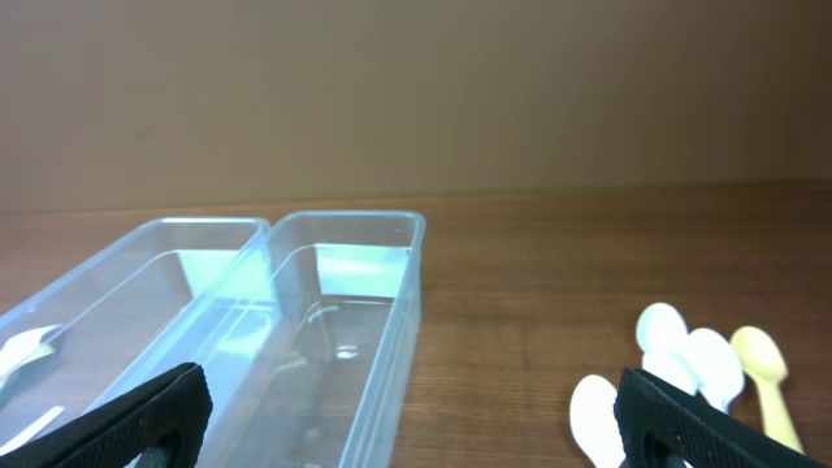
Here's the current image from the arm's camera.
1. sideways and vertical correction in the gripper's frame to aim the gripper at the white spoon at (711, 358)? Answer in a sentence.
Move the gripper 22.2 centimetres to the right and 14.3 centimetres down.
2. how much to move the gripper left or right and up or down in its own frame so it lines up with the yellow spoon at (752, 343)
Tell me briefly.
Go 25.8 centimetres to the right and 13.8 centimetres down.
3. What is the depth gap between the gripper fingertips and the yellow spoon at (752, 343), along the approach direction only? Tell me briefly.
Looks like 18.4 centimetres.
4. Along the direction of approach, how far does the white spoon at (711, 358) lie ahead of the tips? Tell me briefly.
Still 17.4 centimetres.
